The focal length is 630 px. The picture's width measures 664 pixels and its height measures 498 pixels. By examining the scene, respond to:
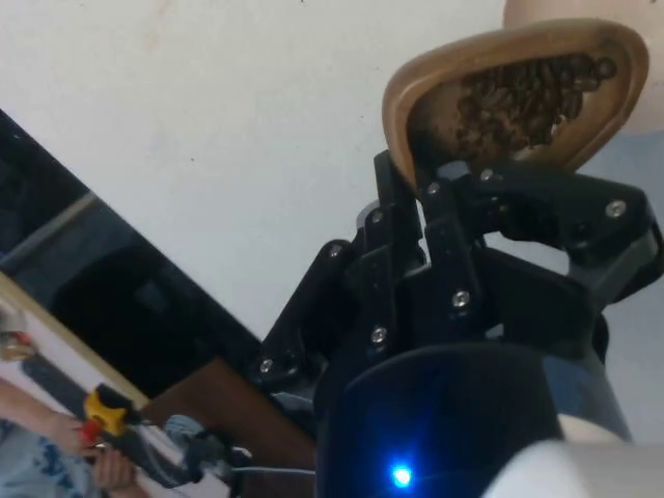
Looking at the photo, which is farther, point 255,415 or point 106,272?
point 106,272

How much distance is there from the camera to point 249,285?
2.327ft

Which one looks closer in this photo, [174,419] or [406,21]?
[406,21]

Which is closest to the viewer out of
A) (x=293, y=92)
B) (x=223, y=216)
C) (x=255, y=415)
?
(x=293, y=92)

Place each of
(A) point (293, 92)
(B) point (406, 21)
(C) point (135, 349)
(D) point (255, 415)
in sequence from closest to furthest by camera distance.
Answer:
(B) point (406, 21), (A) point (293, 92), (D) point (255, 415), (C) point (135, 349)

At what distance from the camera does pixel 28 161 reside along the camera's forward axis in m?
1.568

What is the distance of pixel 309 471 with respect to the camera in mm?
1010

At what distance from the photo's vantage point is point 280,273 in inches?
26.23

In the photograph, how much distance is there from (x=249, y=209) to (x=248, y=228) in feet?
0.092

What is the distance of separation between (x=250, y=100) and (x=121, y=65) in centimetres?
13.9

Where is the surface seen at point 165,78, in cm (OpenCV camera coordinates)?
(-14.9, -16.1, 56.1)

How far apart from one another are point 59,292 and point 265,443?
76.3 cm

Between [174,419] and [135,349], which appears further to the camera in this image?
[135,349]

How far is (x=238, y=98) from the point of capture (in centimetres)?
53.4

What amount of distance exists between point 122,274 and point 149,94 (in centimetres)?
103.0

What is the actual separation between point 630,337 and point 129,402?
1040mm

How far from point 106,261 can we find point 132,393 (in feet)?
1.346

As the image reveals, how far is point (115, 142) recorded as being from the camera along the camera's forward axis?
25.84 inches

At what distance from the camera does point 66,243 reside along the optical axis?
1.576 m

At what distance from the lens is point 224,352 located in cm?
96.0

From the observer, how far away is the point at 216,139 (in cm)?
57.9

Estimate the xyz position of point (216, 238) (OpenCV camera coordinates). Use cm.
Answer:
(-12.7, -2.4, 68.1)

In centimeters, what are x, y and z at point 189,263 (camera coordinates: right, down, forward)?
(-16.9, 0.3, 73.7)
